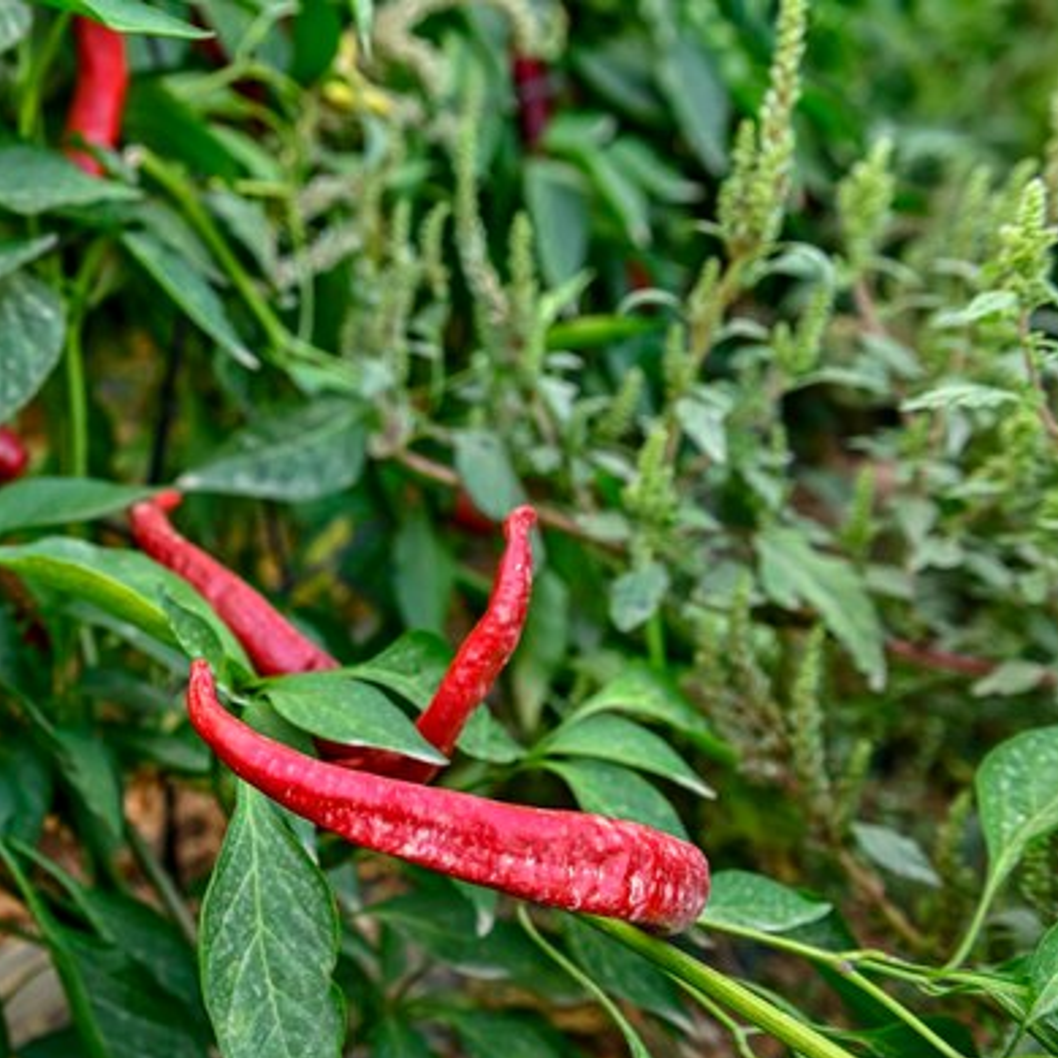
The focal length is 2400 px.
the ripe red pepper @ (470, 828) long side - 124 millimeters
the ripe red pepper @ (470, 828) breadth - 17 millimeters
